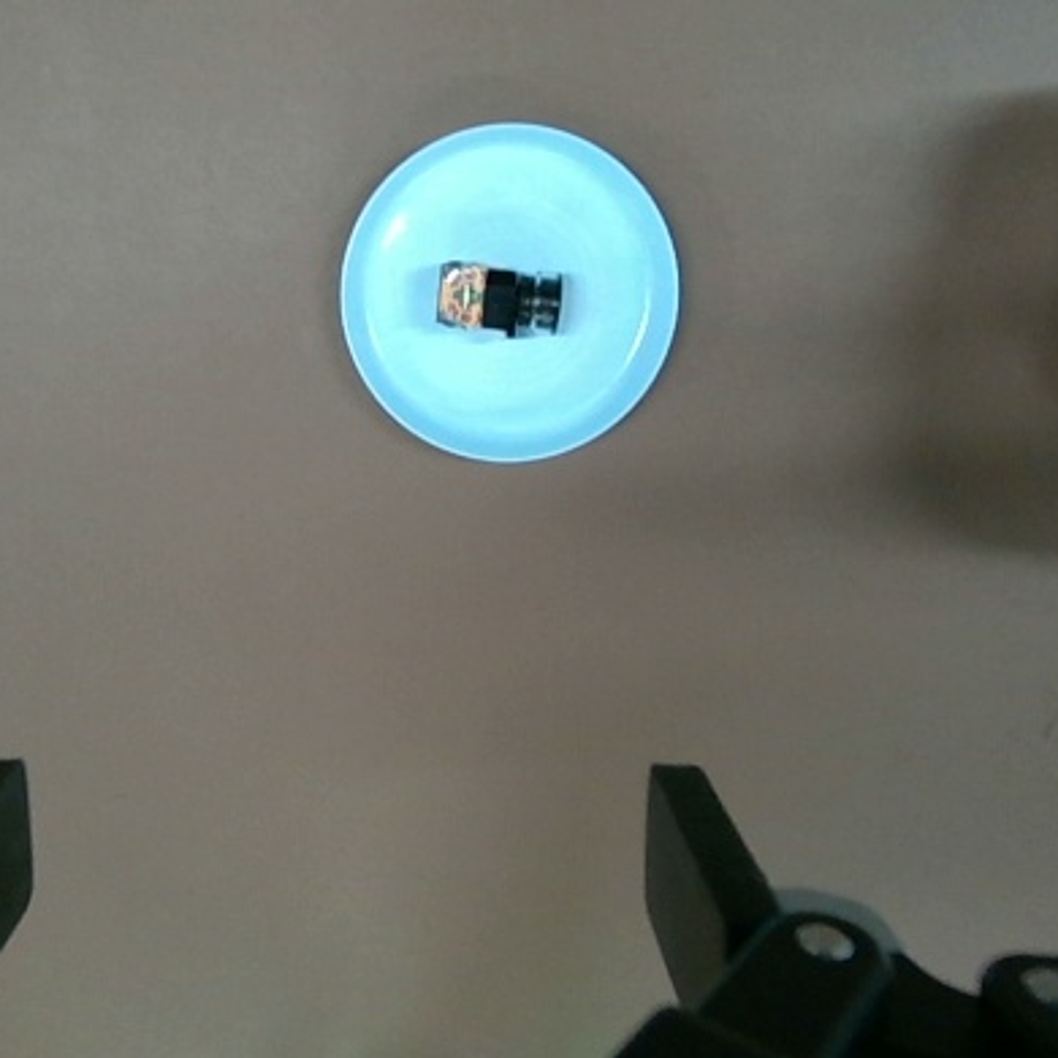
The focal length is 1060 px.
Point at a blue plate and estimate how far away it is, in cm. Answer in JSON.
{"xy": [524, 196], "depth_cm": 58.5}
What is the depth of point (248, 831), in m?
0.67
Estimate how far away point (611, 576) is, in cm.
62.3
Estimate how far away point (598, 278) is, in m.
0.59
